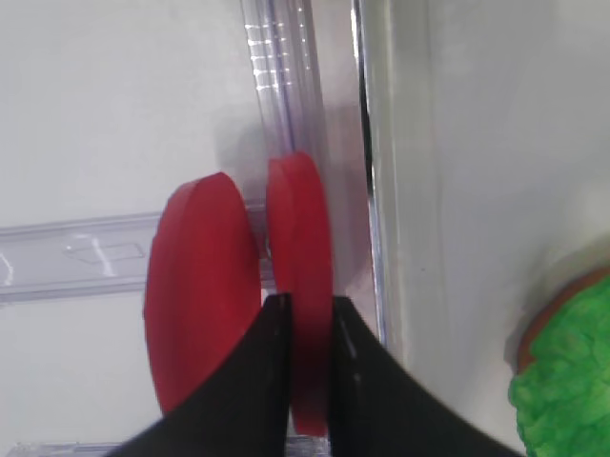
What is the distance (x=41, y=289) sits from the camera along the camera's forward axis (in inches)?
8.12

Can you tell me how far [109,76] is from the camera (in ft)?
0.54

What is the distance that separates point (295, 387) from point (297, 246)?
1.20 inches

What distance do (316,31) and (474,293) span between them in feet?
0.39

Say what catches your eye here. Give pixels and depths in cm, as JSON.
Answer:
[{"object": "tray", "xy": [86, 252], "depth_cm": 19.6}]

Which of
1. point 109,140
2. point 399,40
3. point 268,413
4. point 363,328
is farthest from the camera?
point 109,140

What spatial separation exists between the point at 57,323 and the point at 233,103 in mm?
134

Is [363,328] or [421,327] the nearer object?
[363,328]

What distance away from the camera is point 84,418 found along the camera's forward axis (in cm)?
23.8

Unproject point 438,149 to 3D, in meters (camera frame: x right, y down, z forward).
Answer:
(0.047, -0.020, 0.166)

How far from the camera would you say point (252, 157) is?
0.17 meters

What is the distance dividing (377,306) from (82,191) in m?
0.13

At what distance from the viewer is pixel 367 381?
0.256ft

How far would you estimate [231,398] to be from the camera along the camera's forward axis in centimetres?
7.3

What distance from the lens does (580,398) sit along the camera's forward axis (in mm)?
184

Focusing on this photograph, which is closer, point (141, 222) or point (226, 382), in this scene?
point (226, 382)

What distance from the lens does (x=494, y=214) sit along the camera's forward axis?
0.573ft

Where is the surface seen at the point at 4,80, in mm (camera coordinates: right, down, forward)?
(-108, -45, 168)
